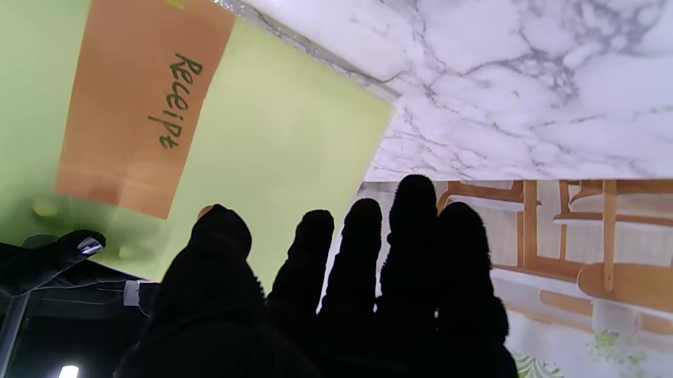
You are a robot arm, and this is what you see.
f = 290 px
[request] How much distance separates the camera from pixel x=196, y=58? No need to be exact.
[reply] 20 cm.
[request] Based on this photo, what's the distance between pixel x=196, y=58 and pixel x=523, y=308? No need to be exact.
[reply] 54 cm.
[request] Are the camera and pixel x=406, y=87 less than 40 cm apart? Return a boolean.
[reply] True
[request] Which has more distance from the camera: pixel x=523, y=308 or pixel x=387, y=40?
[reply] Pixel x=523, y=308.
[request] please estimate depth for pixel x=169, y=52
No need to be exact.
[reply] 19 cm.
